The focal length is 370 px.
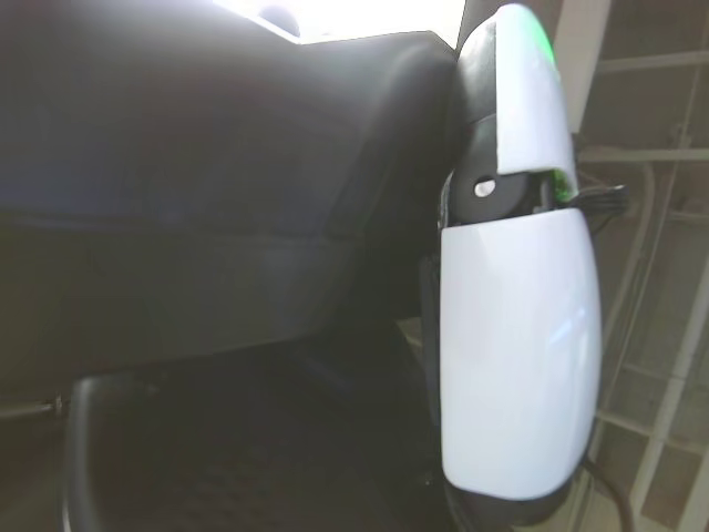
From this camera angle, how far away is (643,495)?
187.0 cm

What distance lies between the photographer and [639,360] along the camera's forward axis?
1.84 meters

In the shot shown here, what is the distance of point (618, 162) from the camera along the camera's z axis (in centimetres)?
166.7

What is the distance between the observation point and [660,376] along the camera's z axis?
1.81m

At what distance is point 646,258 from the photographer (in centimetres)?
174.4

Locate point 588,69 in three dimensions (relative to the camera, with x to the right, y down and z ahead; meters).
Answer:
(0.860, -0.862, 1.389)

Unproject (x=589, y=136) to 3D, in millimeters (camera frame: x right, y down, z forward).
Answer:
(1034, -720, 1676)

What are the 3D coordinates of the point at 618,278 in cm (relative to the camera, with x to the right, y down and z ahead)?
(125.2, -6.9, 180.5)

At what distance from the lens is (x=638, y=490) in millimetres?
1875

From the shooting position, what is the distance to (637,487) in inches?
73.67

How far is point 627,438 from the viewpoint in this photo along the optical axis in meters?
1.89

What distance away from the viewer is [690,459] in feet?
5.77
